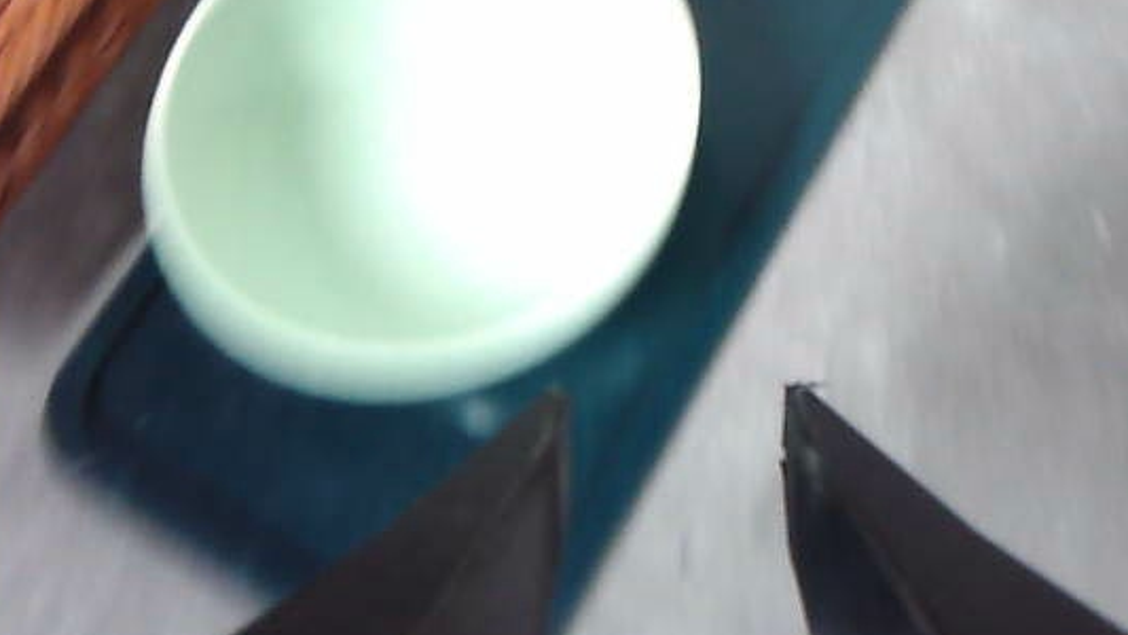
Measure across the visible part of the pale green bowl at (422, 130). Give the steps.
Actual span ≈ 13.1 cm
Edge pixels: (147, 130), (695, 130)
Span in pixels = 695 - 147 = 548 px
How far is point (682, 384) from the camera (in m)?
0.255
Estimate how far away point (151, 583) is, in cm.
25.9
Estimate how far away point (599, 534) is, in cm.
24.4
